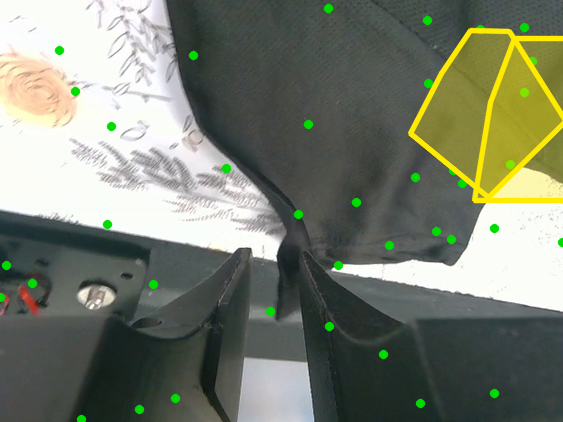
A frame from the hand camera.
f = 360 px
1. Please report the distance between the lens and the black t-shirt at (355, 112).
The black t-shirt at (355, 112) appears at a camera distance of 14.0 cm.
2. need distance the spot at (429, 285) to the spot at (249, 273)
The spot at (429, 285) and the spot at (249, 273) sit about 15.2 cm from each other.
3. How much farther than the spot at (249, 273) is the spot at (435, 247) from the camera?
The spot at (435, 247) sits deeper in the scene than the spot at (249, 273), by 6.0 cm.
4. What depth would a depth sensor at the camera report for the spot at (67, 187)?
The spot at (67, 187) has a depth from the camera of 14.8 cm.
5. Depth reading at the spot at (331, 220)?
The distance between the lens and the spot at (331, 220) is 18.0 cm.
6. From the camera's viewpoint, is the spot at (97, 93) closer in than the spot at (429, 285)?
yes
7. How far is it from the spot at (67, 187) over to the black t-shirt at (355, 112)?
As the crow flies, the spot at (67, 187) to the black t-shirt at (355, 112) is 12.3 cm.
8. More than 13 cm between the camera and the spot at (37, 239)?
yes
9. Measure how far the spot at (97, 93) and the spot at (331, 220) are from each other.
The segment joining the spot at (97, 93) and the spot at (331, 220) has a length of 11.6 cm.
